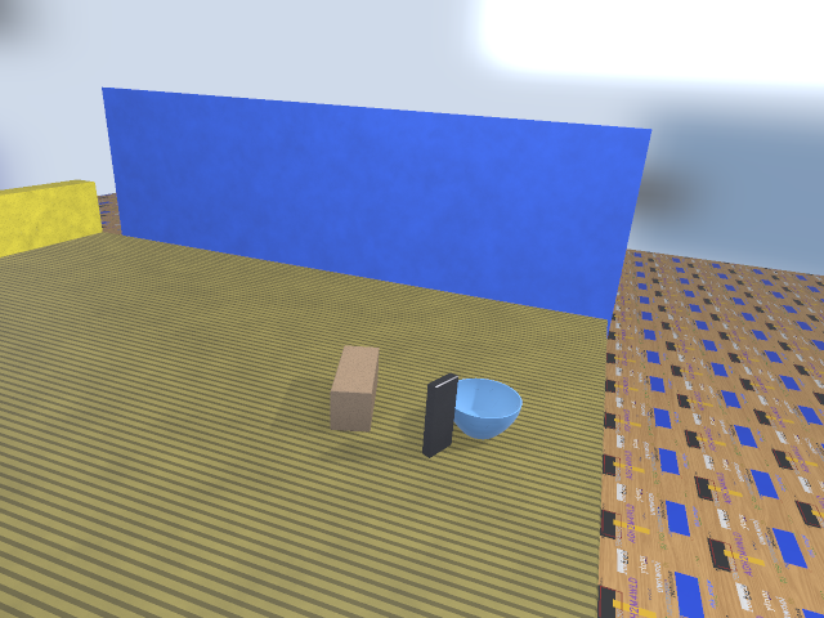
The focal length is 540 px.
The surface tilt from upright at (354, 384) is 90 degrees.
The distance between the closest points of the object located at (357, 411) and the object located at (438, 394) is 7 centimetres.
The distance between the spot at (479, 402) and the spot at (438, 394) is 12 centimetres.
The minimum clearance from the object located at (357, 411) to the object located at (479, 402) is 8 centimetres.
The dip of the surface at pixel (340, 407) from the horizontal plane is 90 degrees.
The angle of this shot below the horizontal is 22 degrees.
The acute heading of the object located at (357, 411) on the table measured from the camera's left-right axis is 89 degrees.
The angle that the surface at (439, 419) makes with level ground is 90 degrees.
